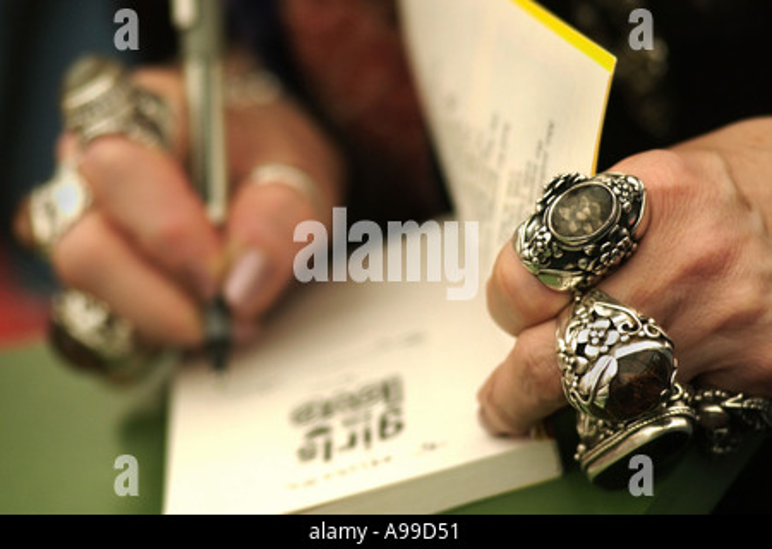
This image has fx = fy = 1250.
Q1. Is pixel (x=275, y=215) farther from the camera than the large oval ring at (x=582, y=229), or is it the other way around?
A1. pixel (x=275, y=215)

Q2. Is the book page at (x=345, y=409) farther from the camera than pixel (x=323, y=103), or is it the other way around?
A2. pixel (x=323, y=103)

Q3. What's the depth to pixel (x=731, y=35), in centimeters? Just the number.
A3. 43

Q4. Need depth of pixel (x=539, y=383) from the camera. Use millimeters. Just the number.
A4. 343

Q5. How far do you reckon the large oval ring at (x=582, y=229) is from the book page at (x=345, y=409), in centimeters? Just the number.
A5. 11

